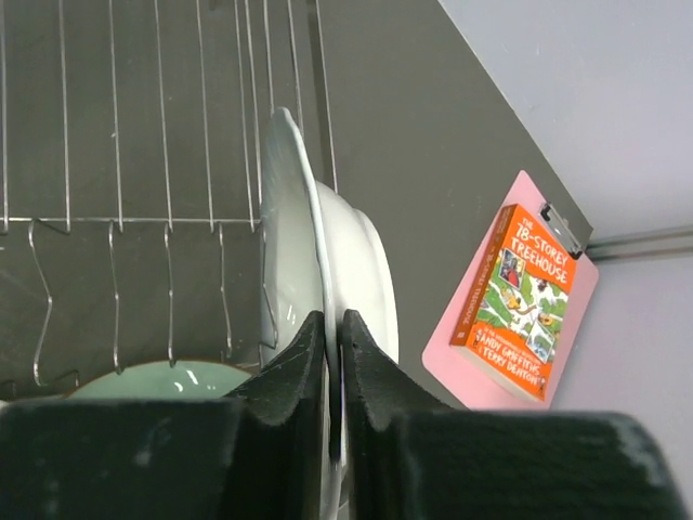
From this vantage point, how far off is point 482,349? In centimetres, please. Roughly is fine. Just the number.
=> 45
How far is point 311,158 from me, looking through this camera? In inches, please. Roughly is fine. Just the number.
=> 16
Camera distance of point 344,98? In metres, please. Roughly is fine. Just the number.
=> 0.42
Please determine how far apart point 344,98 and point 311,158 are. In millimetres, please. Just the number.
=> 79
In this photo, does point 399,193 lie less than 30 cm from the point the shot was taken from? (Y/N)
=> N
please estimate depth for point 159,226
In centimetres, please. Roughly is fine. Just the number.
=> 32
